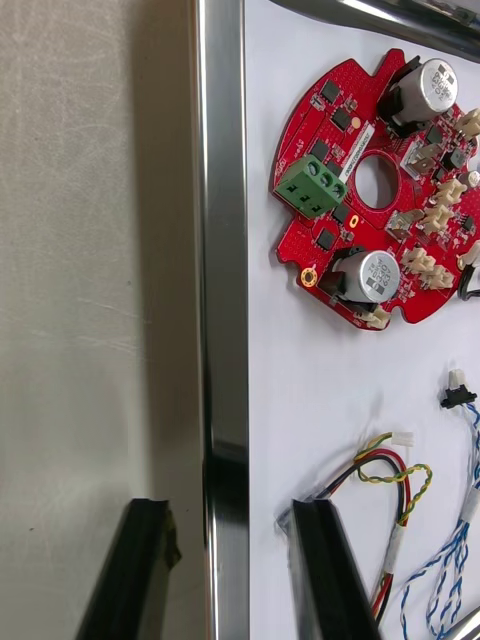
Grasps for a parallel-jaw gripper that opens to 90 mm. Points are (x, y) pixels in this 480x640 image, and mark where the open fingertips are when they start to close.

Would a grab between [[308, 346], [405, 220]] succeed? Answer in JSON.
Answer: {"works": true}

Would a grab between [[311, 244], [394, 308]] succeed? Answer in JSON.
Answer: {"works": true}

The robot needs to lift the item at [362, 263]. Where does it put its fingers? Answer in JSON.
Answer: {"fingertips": [[353, 335], [358, 214]]}

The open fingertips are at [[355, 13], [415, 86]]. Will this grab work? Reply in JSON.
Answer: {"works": false, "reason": "finger_hits_object"}

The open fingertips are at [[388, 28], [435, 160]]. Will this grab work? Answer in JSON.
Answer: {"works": true}

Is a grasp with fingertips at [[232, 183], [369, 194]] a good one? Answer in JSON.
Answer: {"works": false, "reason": "blocked"}

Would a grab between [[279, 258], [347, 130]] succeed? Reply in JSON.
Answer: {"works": true}

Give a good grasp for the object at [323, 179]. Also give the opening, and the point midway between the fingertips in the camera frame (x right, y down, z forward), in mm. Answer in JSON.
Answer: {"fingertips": [[278, 232], [334, 148]], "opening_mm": 33, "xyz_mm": [23, -40, 120]}

